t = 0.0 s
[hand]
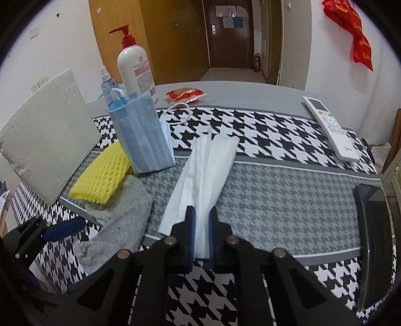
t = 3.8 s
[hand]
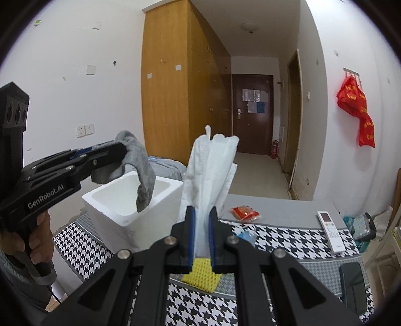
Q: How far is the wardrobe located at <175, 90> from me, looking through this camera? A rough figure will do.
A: 54 in
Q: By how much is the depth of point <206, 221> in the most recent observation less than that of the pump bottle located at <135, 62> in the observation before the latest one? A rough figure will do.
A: 4 in
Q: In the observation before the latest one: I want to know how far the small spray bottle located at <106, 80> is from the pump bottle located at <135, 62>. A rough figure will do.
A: 5 in
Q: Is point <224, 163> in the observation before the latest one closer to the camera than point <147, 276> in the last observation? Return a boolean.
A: false
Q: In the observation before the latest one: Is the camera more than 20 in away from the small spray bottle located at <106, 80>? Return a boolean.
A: false
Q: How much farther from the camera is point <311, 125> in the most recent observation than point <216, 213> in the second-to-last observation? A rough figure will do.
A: 45 in
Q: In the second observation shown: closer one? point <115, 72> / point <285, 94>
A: point <115, 72>
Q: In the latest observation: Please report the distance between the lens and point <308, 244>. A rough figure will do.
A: 12 in
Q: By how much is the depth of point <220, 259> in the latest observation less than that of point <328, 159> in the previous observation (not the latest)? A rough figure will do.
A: 4 in
